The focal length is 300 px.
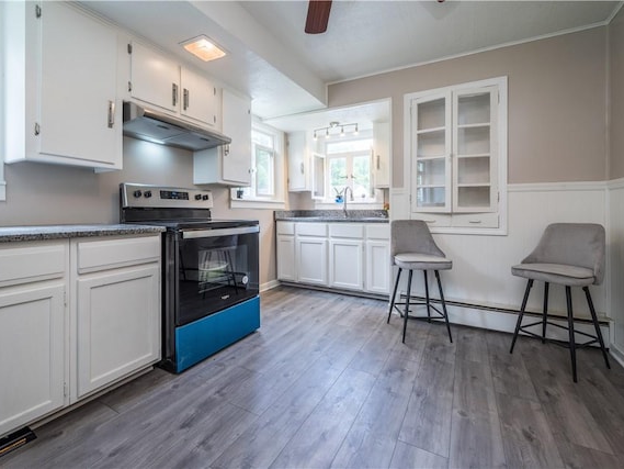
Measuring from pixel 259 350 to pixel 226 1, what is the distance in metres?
2.37

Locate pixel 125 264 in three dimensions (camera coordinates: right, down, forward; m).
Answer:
(-1.02, 0.16, 1.63)

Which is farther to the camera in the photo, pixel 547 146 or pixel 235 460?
pixel 547 146

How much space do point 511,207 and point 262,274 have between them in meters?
2.72

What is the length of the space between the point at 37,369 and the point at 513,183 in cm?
329

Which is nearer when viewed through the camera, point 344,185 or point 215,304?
point 215,304

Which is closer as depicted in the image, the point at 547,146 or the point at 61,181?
the point at 61,181

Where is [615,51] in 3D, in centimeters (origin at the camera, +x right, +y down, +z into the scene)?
(214, -129, 212)

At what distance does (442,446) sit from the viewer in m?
1.26

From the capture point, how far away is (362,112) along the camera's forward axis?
339 centimetres

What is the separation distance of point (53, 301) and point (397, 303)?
94.5 inches

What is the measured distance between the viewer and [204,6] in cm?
182

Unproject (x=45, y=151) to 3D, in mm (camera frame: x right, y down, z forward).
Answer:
(-1396, -437, 1568)

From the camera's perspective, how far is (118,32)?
188cm

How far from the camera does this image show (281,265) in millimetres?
3962

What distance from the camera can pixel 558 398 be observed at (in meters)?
1.60

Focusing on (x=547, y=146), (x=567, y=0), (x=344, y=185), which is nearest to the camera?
(x=567, y=0)

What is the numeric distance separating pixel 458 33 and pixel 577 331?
245 centimetres

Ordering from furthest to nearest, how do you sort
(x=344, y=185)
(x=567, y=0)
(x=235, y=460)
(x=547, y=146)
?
(x=344, y=185) → (x=547, y=146) → (x=567, y=0) → (x=235, y=460)

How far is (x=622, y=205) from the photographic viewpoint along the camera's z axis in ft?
6.68

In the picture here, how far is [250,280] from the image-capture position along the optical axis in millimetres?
2454

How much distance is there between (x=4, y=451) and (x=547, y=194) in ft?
11.7

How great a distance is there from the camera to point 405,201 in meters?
2.94
